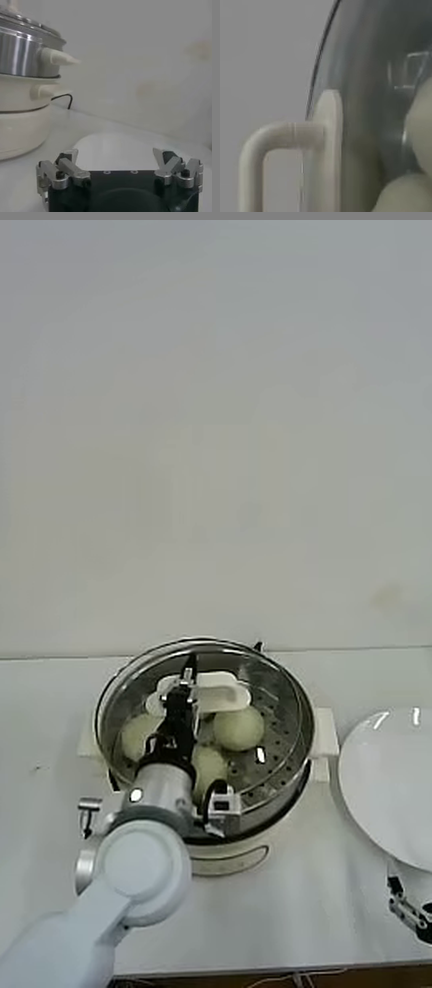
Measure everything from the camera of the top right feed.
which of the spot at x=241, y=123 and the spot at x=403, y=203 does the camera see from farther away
spot at x=241, y=123
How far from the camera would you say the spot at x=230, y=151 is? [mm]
481
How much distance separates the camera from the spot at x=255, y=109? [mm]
502
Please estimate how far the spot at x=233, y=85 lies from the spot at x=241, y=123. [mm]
52
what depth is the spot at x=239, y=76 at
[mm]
504
